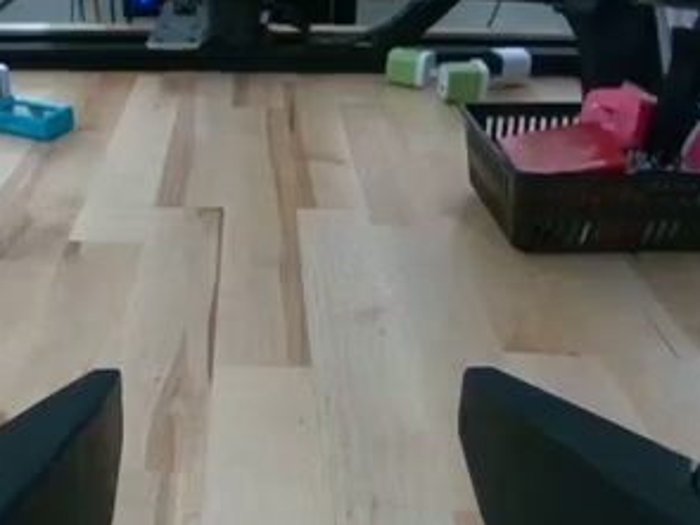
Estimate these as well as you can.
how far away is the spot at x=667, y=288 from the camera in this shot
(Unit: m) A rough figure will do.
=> 0.42 metres
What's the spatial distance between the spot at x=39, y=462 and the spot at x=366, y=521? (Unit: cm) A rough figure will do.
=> 20 centimetres
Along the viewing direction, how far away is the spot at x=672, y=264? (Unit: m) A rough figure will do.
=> 0.44 metres
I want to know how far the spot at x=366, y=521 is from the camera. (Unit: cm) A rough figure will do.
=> 26 centimetres
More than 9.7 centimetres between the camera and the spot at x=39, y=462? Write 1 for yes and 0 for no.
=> 0
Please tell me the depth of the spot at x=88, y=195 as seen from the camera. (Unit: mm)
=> 447 millimetres
